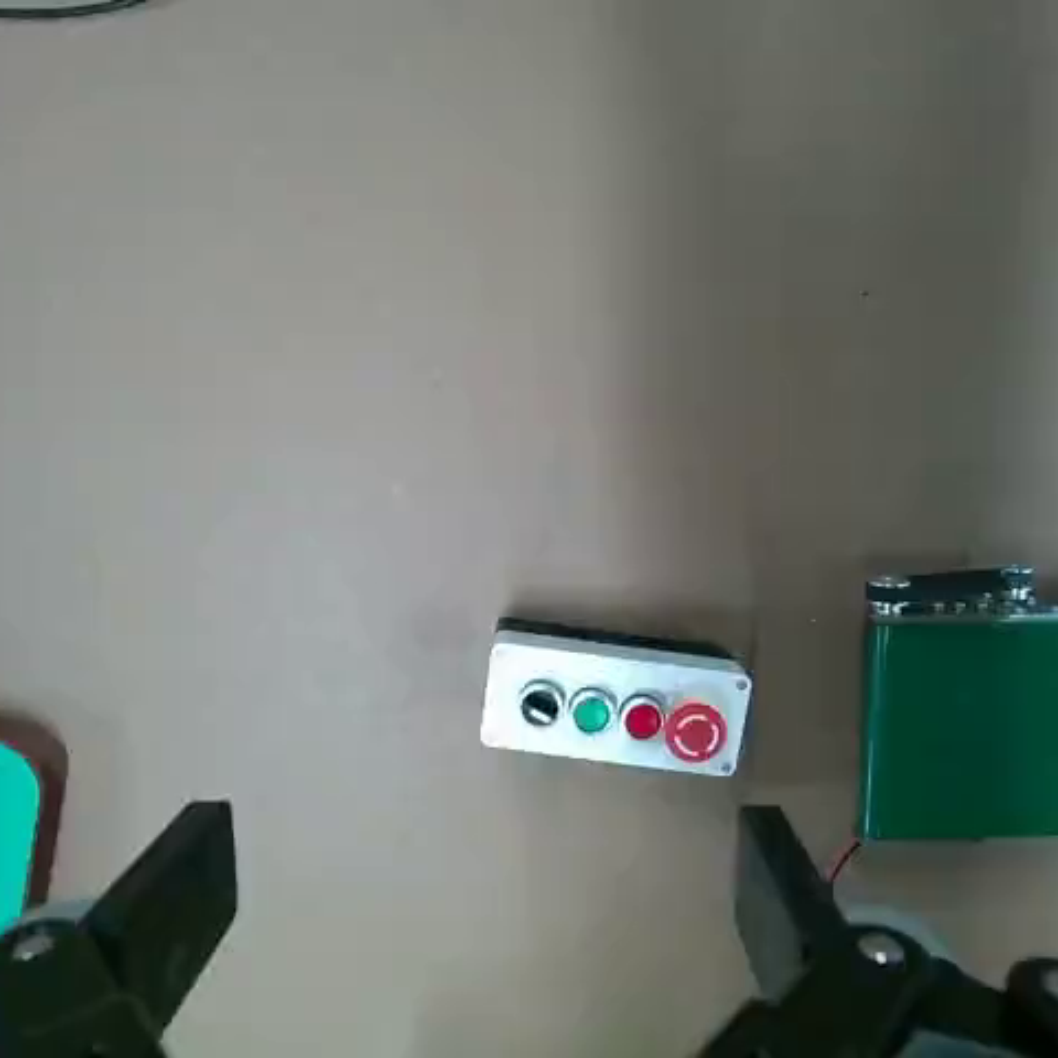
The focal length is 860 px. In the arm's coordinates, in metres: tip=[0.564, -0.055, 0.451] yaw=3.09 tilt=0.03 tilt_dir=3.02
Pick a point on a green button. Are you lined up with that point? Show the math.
Green button: pixel (589, 715)
Spot straight below the gripper: (517, 530)
Offset right in the image ≈ 0.046 m
Offset up in the image ≈ -0.110 m
Image right, in the arm's axes = (cos(yaw), sin(yaw)) = (cos(3.09), sin(3.09)) = (-0.999, 0.052)
Image up, in the arm's axes = (-sin(yaw), cos(yaw)) = (-0.052, -0.999)
Move = offset right * image right + offset up * image up = 0.046 * (-0.999, 0.052) + (-0.110) * (-0.052, -0.999) = (-0.040, 0.112) m
Target = tip + move = (0.564, -0.055) + (-0.040, 0.112) = (0.524, 0.057) m
Length of the move = sqrt((-0.040)^2 + 0.112^2) = 0.119 m
Lined up (within 0.02 m)? 0.119 >= 0.02, so no
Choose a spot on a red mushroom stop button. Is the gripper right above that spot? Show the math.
Red mushroom stop button: pixel (697, 732)
Spot straight below the gripper: (517, 530)
Offset right in the image ≈ 0.113 m
Offset up in the image ≈ -0.119 m
Image right, in the arm's axes = (cos(yaw), sin(yaw)) = (cos(3.09), sin(3.09)) = (-0.999, 0.052)
Image up, in the arm's axes = (-sin(yaw), cos(yaw)) = (-0.052, -0.999)
Move = offset right * image right + offset up * image up = 0.113 * (-0.999, 0.052) + (-0.119) * (-0.052, -0.999) = (-0.107, 0.125) m
Target = tip + move = (0.564, -0.055) + (-0.107, 0.125) = (0.457, 0.070) m
Length of the move = sqrt((-0.107)^2 + 0.125^2) = 0.165 m
Lined up (within 0.02 m)? 0.165 >= 0.02, so no
